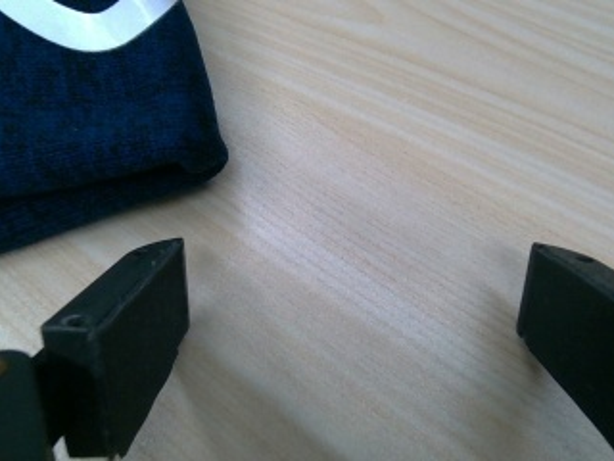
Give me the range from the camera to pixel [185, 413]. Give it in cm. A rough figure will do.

Somewhere near 10 centimetres.

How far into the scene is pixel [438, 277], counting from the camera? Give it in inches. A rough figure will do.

Around 4 inches.

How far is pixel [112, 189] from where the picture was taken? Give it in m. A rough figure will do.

Estimated at 0.12 metres.

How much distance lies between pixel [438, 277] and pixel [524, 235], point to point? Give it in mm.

It comes to 29 millimetres.

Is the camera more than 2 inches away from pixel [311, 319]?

yes

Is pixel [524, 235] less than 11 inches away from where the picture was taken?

yes

